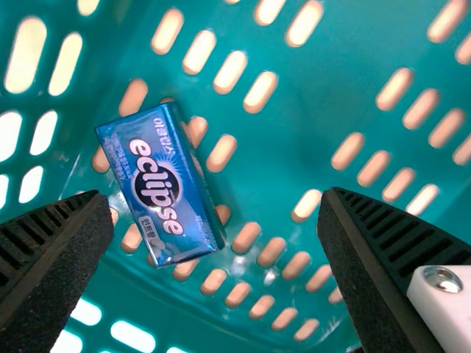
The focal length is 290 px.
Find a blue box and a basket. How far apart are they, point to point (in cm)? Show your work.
Blue box: pixel (149, 152), depth ≈ 13.5 cm
Basket: pixel (306, 97), depth ≈ 14.7 cm
Gap across the image ≈ 8.2 cm
Depth gap = 14.7 - 13.5 = 1.2 cm
Straight-line distance = √(gap across the image² + depth gap²) = √(8.2² + 1.2²) = 8.3 cm
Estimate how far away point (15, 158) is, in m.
0.117
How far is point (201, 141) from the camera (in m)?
0.155
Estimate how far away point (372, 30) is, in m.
0.138
